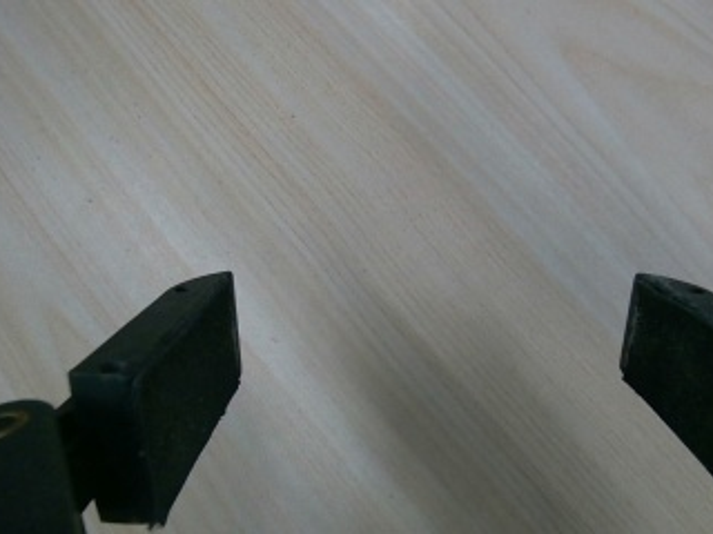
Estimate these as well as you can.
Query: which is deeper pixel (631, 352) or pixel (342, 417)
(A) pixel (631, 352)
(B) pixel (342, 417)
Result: (B) pixel (342, 417)
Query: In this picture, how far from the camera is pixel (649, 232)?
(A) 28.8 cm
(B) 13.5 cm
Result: (B) 13.5 cm
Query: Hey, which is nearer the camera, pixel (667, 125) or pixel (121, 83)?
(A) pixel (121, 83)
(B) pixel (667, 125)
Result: (B) pixel (667, 125)
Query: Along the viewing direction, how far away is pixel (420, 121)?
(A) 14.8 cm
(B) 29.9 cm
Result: (A) 14.8 cm
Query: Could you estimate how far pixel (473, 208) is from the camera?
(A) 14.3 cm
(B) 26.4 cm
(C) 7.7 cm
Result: (A) 14.3 cm
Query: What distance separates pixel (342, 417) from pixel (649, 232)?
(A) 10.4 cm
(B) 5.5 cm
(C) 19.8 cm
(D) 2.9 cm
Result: (A) 10.4 cm
